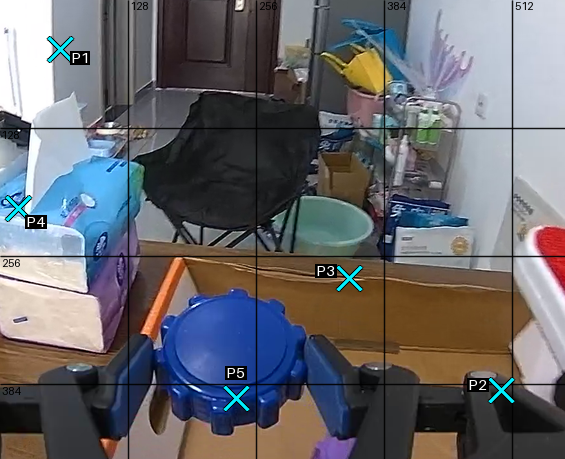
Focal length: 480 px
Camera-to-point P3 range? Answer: 37.9cm.
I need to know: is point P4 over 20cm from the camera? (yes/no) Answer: Yes.
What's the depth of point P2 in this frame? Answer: 9.1cm.
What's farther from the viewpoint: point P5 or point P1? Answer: Point P1.
